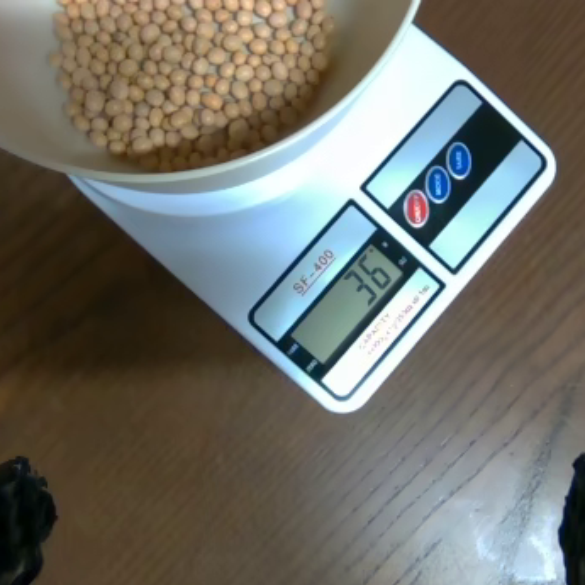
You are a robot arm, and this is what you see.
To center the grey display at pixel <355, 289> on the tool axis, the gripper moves 1.9 centimeters to the right and 2.6 centimeters down.
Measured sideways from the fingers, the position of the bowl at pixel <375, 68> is 1.9 centimeters to the right.
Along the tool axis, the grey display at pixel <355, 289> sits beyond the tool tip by 14.6 centimeters.
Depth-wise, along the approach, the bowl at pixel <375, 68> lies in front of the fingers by 10.1 centimeters.
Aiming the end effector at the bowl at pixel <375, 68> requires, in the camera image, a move up.
